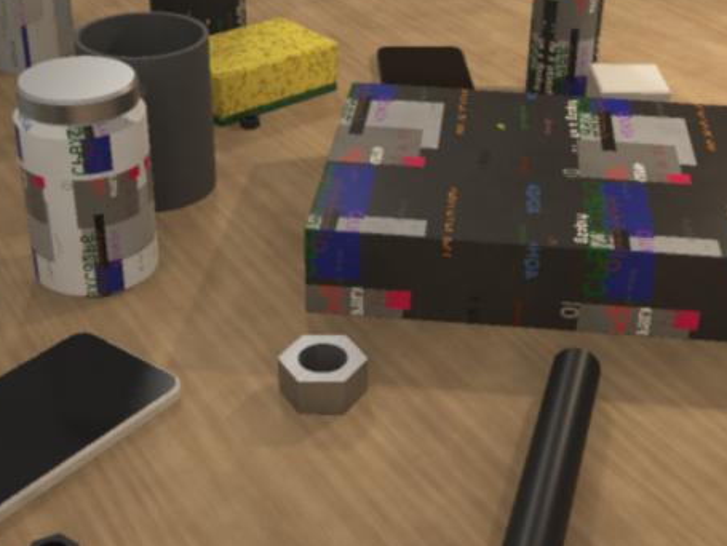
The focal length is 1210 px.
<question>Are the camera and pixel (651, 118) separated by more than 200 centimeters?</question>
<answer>No</answer>
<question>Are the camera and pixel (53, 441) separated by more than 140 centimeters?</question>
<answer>No</answer>
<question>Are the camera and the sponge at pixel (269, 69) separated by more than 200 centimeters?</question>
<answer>No</answer>
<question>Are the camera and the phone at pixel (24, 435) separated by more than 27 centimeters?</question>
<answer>Yes</answer>
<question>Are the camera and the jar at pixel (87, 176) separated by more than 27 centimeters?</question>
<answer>Yes</answer>
